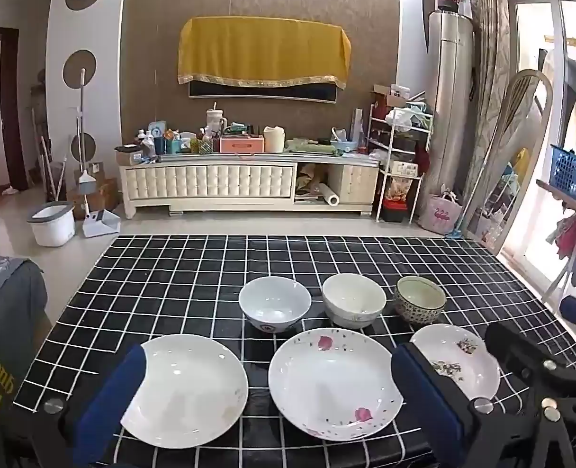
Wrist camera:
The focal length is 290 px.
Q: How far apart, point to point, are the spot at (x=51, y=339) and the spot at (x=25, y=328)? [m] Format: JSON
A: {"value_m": 0.29}
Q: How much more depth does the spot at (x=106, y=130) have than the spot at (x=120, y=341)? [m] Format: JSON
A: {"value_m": 1.41}
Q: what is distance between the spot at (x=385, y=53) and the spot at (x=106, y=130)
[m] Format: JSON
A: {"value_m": 2.25}
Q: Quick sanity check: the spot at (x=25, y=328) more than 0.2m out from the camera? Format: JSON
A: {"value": true}
